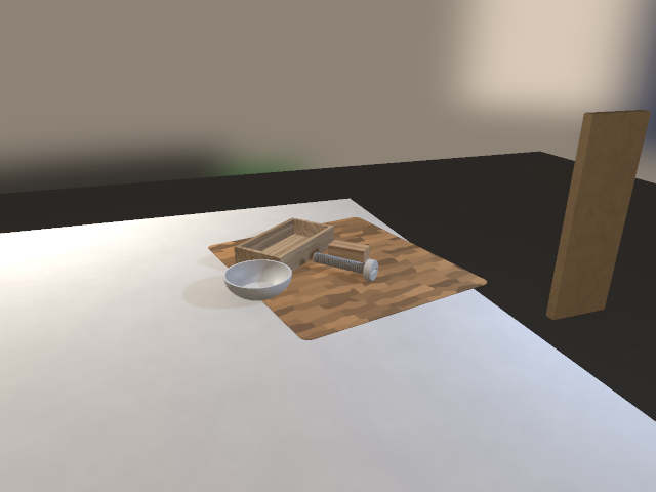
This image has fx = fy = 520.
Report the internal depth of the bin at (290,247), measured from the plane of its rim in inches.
1.3 in
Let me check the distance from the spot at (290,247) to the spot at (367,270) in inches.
8.1 in
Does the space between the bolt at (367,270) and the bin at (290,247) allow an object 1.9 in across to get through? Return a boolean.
False
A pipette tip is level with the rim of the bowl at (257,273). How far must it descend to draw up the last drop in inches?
1.3 in
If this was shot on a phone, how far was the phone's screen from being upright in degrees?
22°
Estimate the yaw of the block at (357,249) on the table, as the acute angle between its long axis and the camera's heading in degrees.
66°
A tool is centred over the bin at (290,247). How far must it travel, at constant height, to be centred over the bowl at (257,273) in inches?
6.5 in
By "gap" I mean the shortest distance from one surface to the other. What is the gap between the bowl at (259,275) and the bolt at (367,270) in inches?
3.0 in
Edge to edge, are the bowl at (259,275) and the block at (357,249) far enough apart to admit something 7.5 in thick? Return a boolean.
False
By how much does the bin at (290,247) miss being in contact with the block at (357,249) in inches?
1.3 in
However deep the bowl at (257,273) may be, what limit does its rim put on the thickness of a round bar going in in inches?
4.2 in
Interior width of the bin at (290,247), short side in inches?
3.4 in
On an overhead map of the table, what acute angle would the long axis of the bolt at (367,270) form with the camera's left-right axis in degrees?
29°
